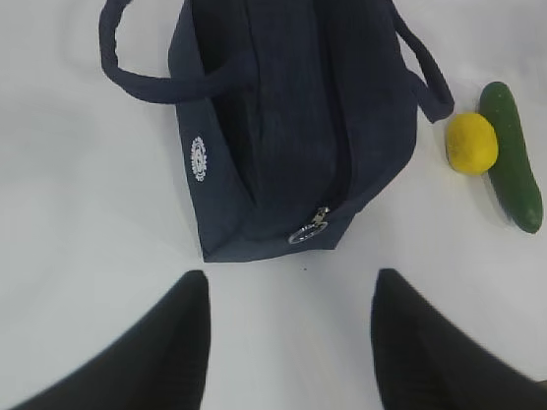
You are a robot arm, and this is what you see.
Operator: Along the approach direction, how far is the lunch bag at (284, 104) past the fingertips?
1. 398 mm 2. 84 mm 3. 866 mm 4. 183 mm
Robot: 4
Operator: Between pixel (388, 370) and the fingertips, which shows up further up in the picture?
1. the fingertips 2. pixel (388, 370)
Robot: 1
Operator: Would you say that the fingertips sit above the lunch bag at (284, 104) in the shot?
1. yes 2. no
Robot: 2
